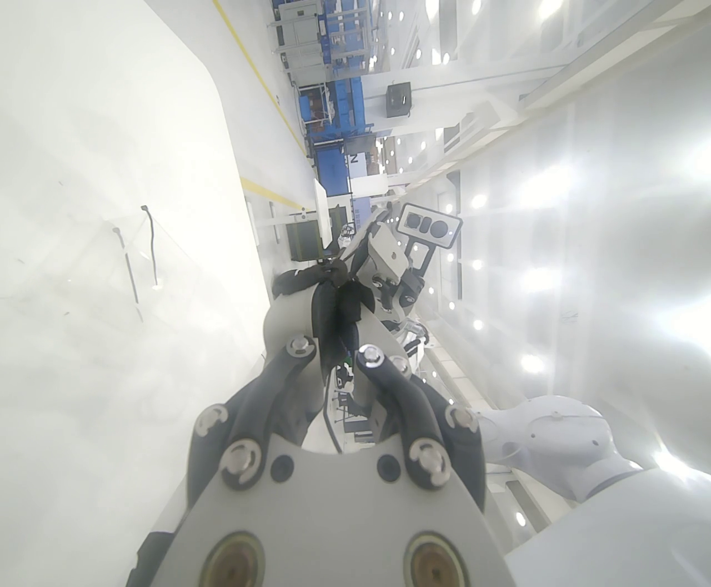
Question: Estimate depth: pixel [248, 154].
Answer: Its depth is about 234.7 centimeters.

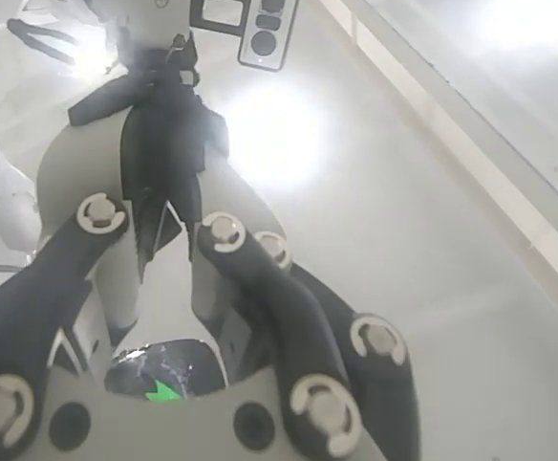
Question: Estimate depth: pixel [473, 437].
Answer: Its depth is about 423.1 centimeters.

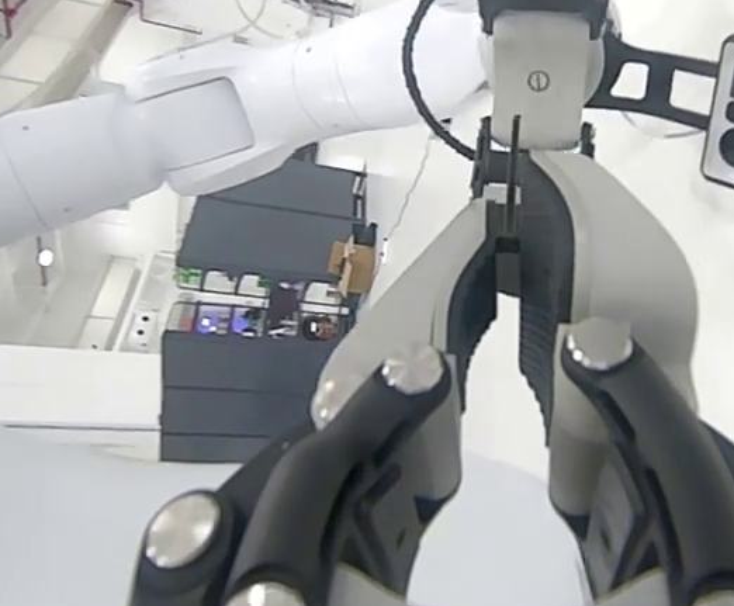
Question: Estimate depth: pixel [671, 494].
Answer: Its depth is about 6.8 centimeters.

